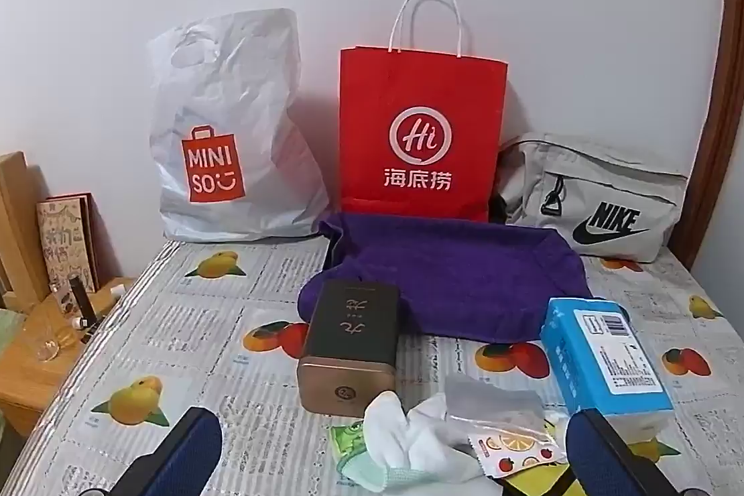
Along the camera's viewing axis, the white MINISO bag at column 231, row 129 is 17.4 in out.
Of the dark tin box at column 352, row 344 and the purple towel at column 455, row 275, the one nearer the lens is the dark tin box.
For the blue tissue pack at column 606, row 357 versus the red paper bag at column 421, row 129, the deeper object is the red paper bag.
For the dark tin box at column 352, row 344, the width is 3.0 in.
